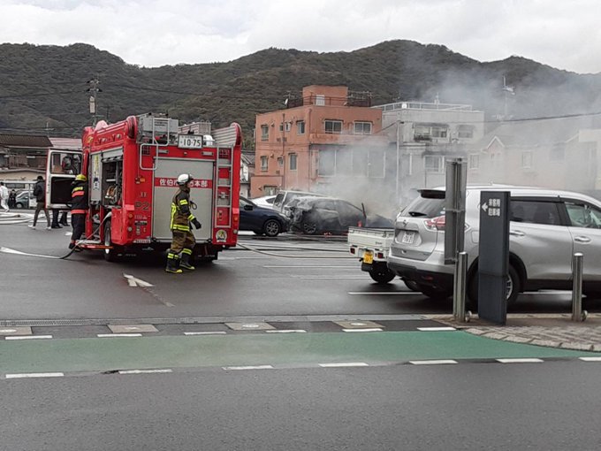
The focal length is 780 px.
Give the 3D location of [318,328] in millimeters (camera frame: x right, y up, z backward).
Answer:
(224, -1272, -9656)

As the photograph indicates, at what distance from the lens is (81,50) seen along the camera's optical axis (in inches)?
2886

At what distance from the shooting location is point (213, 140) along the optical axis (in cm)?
1661

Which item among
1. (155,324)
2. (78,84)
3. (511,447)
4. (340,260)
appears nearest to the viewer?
(511,447)

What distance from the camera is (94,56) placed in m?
73.6

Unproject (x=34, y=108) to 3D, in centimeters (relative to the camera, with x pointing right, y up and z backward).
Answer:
(-2380, 1049, -7006)

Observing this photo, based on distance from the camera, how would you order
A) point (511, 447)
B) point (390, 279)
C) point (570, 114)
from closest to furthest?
point (511, 447) → point (390, 279) → point (570, 114)

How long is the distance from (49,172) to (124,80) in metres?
50.6

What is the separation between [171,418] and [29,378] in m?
1.75

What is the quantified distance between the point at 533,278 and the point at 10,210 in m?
36.2

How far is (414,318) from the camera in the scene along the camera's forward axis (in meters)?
10.6

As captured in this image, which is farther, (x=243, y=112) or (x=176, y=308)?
(x=243, y=112)

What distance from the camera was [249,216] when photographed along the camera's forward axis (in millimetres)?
26344

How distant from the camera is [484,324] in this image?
10125mm

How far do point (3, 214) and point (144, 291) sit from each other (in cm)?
2589

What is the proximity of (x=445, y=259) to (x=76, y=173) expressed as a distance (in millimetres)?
14371

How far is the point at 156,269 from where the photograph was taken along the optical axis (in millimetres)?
15523

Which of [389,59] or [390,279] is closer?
[390,279]

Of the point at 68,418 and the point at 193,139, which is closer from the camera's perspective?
the point at 68,418

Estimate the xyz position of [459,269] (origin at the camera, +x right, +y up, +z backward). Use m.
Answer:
(2.07, -0.57, -10.23)

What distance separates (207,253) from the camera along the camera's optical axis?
16.6m

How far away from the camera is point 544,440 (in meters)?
5.40

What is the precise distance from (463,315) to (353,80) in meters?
48.3
